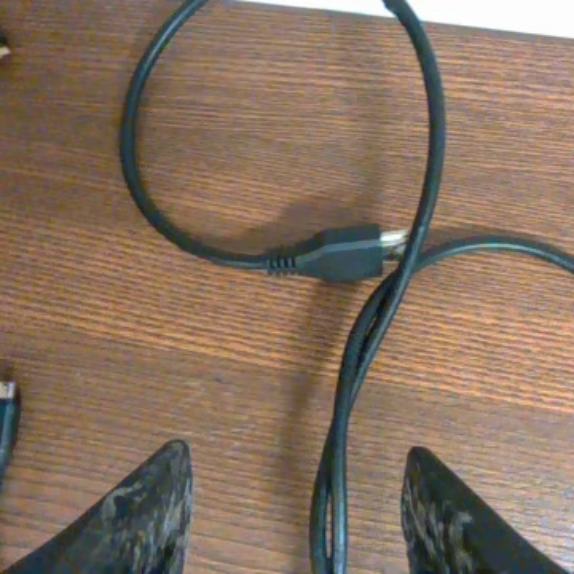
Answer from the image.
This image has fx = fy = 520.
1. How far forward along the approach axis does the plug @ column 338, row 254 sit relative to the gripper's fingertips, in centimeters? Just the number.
10.4
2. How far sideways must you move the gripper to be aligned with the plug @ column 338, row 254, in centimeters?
1.2 to the right
